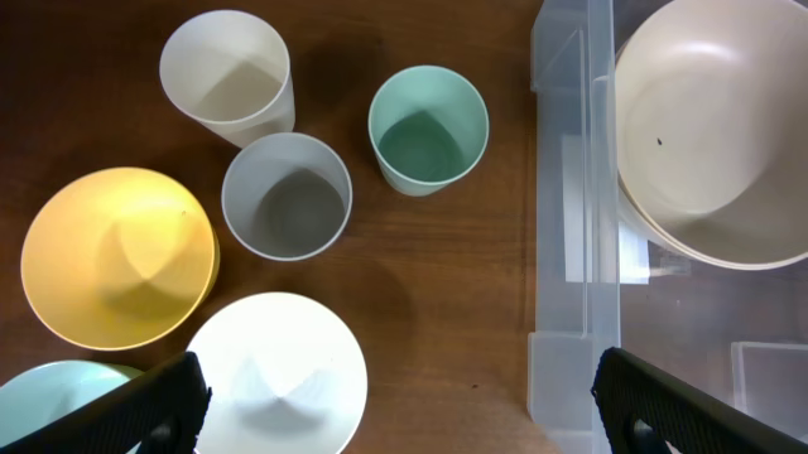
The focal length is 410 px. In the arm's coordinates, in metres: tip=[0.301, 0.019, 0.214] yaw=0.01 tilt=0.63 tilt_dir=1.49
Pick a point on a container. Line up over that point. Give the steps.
Container: at (695, 307)
Where the gripper would land: (383, 321)
Gap right in the image ≈ 0.258 m
Gap up in the image ≈ 0.013 m
Image right, in the arm's axes = (cos(yaw), sin(yaw)) = (cos(0.01), sin(0.01)) = (1.000, 0.010)
Image up, in the arm's axes = (-sin(yaw), cos(yaw)) = (-0.010, 1.000)
Move = gap right × image right + gap up × image up = 0.258 × (1.000, 0.010) + 0.013 × (-0.010, 1.000) = (0.258, 0.016) m
Target = tip + move = (0.301, 0.019) + (0.258, 0.016) = (0.559, 0.035) m
Distance to move = √(0.258² + 0.016²) = 0.258 m
Already lined up (within 0.02 m)? 0.258 ≥ 0.02, so no
